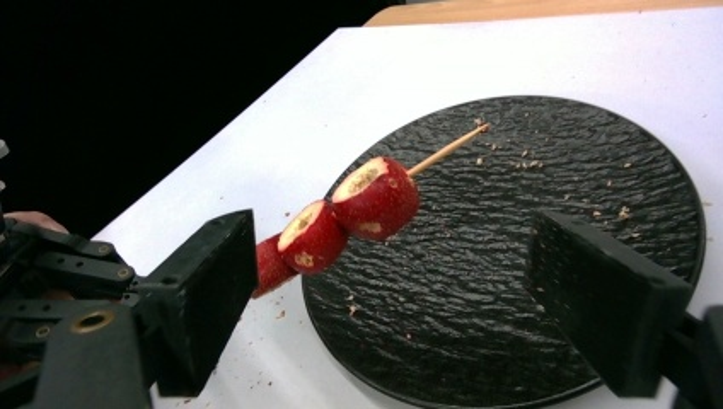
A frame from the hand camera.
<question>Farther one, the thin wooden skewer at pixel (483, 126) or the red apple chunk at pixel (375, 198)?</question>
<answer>the thin wooden skewer</answer>
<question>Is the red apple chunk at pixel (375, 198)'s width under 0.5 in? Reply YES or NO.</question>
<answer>NO</answer>
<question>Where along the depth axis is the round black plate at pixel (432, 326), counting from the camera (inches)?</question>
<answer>about 7.3 in</answer>
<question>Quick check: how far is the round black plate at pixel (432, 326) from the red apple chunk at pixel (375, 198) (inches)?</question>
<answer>about 3.5 in</answer>
